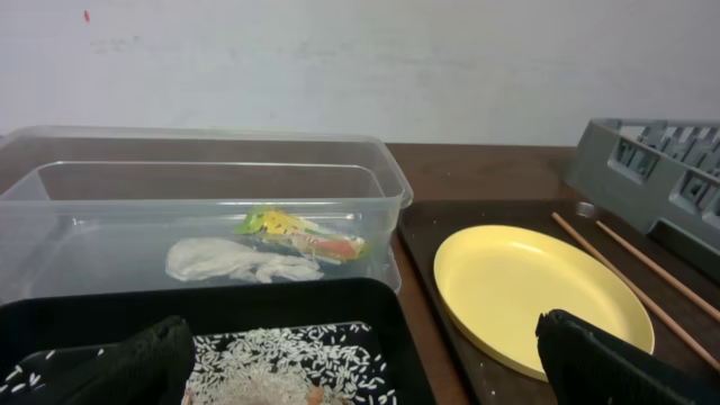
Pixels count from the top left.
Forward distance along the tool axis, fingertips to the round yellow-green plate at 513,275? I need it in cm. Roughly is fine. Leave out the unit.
22

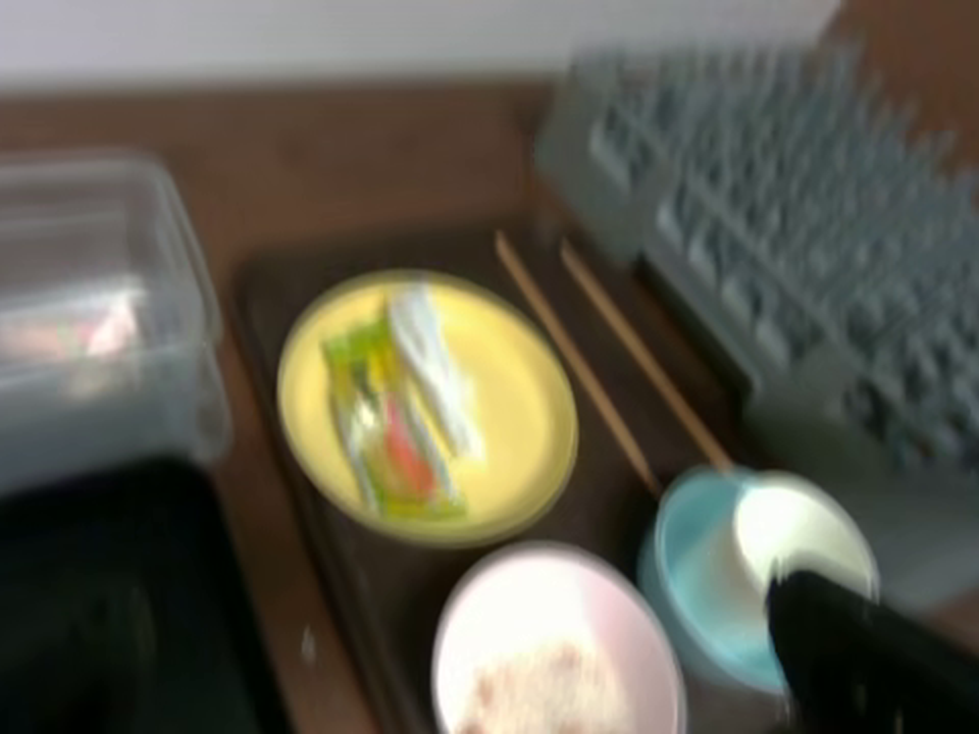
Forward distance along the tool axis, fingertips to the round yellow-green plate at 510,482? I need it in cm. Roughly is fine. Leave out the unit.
26

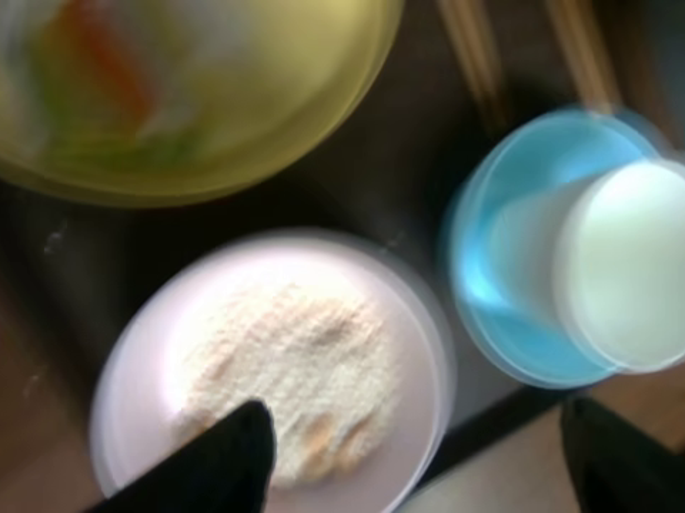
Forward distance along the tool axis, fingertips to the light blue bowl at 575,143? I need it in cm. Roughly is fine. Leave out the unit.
14

